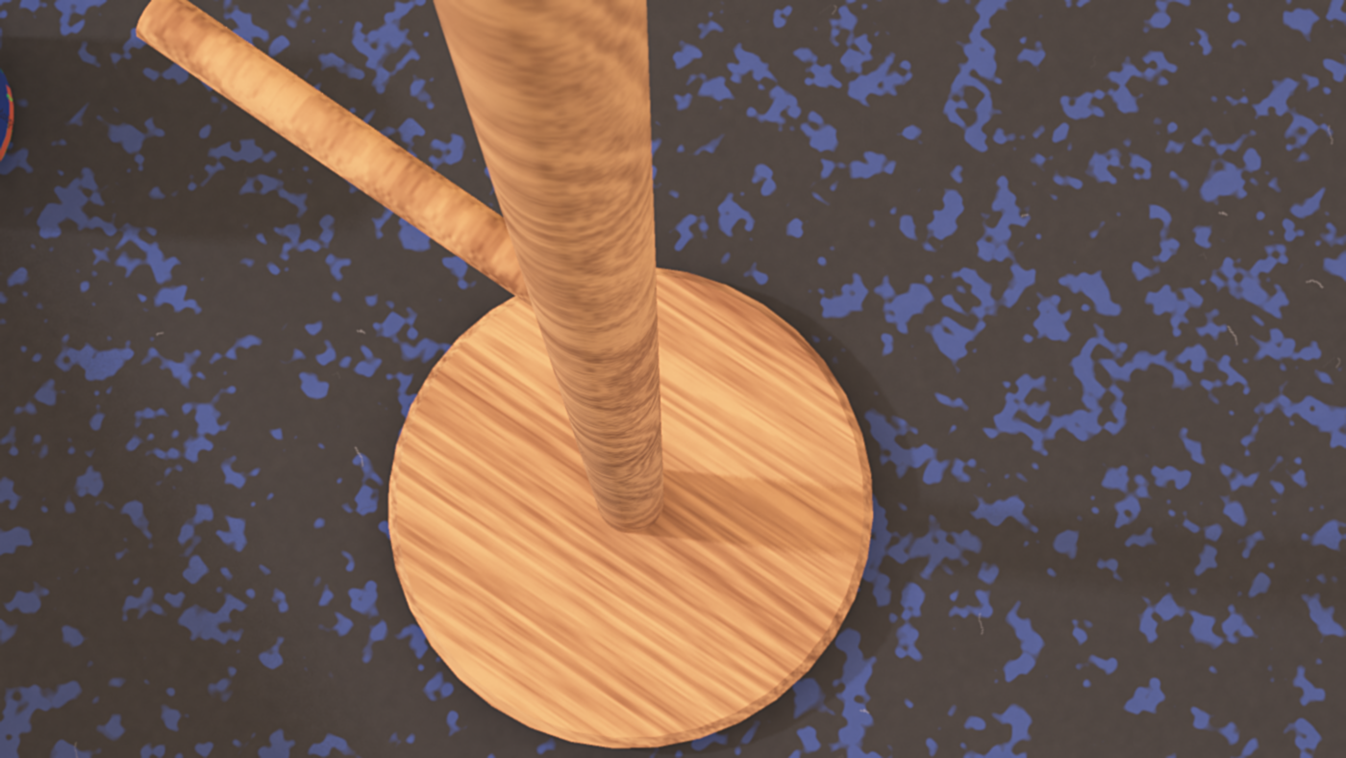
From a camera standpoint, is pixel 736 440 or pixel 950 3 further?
pixel 950 3

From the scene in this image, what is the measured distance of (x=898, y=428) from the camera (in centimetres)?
56.7

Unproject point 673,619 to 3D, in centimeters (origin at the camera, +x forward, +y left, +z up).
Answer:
(54.2, 0.0, -7.1)

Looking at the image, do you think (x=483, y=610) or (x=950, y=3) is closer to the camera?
(x=483, y=610)

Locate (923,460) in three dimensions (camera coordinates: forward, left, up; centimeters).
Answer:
(56.5, -7.8, -2.5)

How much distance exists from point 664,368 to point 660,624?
0.254ft

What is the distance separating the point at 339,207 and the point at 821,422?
0.168 meters

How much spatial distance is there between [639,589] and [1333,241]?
0.806ft

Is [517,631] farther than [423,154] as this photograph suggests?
No

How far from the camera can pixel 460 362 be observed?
1.827ft

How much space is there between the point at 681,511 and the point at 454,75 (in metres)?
0.161

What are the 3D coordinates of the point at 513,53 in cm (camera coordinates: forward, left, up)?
(16.5, 1.4, 2.9)

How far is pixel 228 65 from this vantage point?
30.5cm

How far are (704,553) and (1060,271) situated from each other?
0.146 m

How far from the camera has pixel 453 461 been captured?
1.808 ft

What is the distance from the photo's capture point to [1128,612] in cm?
55.6

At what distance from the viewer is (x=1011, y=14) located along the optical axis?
594 millimetres

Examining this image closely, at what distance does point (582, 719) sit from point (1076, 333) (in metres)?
0.195

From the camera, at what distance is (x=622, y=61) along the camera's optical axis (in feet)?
0.579

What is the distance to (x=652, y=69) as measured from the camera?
59.0 cm

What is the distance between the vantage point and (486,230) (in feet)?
1.006
